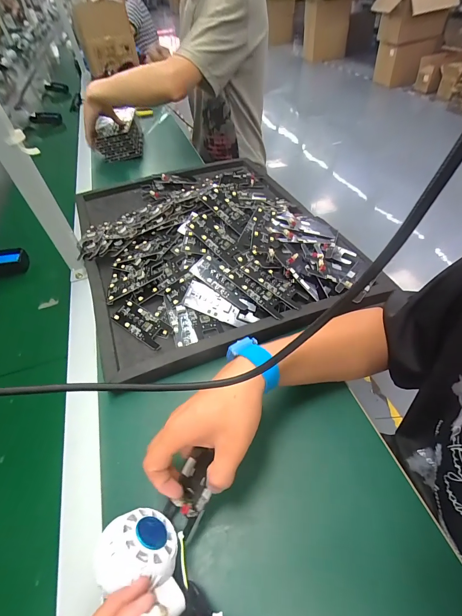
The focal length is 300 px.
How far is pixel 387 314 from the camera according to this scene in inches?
14.17

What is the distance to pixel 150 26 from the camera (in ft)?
7.37

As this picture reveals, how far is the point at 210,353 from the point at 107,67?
1.63 metres

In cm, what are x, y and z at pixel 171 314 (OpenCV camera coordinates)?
(-8.4, 1.4, 43.8)

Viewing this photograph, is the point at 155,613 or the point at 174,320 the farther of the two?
the point at 174,320

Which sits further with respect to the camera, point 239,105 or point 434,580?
point 239,105

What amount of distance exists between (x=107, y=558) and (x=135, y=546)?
0.02 meters

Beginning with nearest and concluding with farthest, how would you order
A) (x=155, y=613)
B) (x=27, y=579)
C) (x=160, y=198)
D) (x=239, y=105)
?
(x=155, y=613) → (x=27, y=579) → (x=160, y=198) → (x=239, y=105)

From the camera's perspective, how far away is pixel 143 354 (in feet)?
1.32

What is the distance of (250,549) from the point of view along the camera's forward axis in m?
0.26

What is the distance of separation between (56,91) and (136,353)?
1.70 m

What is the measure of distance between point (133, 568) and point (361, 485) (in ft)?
0.71

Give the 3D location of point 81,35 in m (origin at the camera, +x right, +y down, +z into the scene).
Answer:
(-0.656, -1.180, 1.490)

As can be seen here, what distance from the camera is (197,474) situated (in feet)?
0.90

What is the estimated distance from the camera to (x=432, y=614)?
0.21 m

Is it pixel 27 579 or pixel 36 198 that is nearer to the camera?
pixel 27 579

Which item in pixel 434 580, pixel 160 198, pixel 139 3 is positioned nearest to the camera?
pixel 434 580

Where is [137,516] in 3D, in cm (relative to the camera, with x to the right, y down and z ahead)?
(-7.8, 17.6, 23.9)

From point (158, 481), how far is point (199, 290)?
0.851 ft

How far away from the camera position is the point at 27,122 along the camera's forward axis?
122.5cm

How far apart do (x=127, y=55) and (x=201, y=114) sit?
2.852 feet

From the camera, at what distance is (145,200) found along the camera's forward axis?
0.70 meters

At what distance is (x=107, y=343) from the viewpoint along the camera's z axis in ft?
1.34
